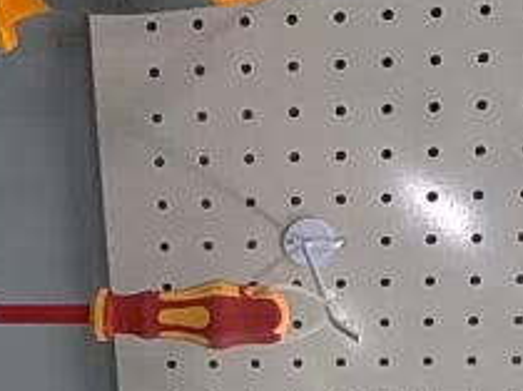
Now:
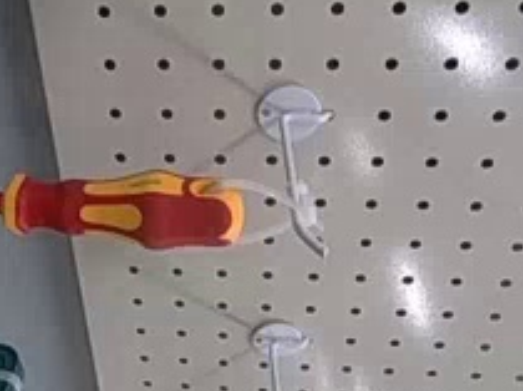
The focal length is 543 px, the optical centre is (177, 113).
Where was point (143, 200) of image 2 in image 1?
[210, 302]
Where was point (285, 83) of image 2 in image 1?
[304, 216]
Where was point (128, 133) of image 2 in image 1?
[174, 263]
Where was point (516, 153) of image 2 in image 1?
[498, 272]
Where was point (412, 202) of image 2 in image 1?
[419, 319]
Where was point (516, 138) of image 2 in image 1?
[495, 259]
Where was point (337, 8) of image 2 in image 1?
[340, 155]
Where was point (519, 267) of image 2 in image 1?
[522, 381]
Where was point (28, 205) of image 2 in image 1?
[114, 313]
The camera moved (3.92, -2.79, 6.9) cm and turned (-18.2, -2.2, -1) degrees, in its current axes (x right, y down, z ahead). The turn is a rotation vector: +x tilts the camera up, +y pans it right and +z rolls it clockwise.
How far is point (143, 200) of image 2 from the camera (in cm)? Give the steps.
Same point in image 1: (210, 302)
Lens distortion: small
Without the rotation = (210, 302) rotated by (18.2, 2.2, 1) degrees = (227, 123)
Parallax in x = 227 - 143 = 84 px
Pixels from centre = 227 - 177 = 50 px
Depth = (focal length · move right - pixels from centre · move ahead) / parallax = (543 · 3.92 - 50 · 6.9) / 84 = (2128.56 - 345) / 84 = 1783.56 / 84 = 21.2 cm
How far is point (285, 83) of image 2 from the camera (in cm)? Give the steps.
Same point in image 1: (304, 216)
Lens distortion: small
Without the rotation = (304, 216) rotated by (18.2, 2.2, 1) degrees = (325, 44)
Parallax in x = 325 - 285 = 40 px
Pixels from centre = 325 - 177 = 148 px
Depth = (focal length · move right - pixels from centre · move ahead) / parallax = (543 · 3.92 - 148 · 6.9) / 40 = (2128.56 - 1021.2) / 40 = 1107.36 / 40 = 27.7 cm
